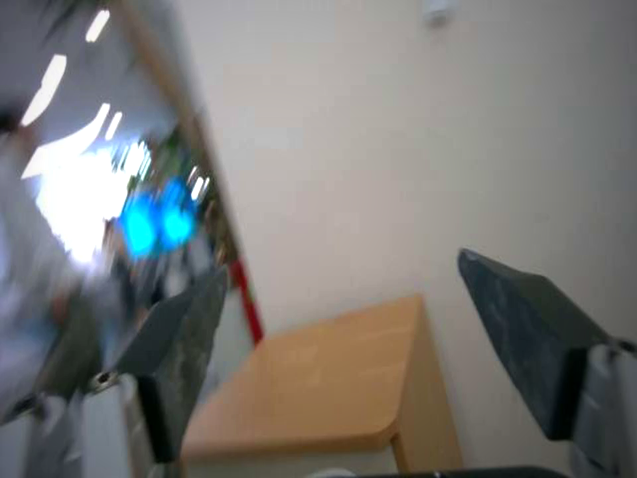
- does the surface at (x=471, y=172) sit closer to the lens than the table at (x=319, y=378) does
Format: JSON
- {"answer": false}
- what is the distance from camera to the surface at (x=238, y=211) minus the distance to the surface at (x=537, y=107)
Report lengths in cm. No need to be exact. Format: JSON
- {"answer_cm": 26}
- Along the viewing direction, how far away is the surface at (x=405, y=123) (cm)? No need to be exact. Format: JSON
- {"answer_cm": 64}
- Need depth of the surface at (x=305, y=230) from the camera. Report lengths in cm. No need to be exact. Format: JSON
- {"answer_cm": 76}
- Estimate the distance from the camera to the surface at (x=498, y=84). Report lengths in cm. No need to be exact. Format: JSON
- {"answer_cm": 57}
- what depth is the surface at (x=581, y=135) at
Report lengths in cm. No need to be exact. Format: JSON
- {"answer_cm": 54}
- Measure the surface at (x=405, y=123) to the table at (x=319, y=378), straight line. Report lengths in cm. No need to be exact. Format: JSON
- {"answer_cm": 40}
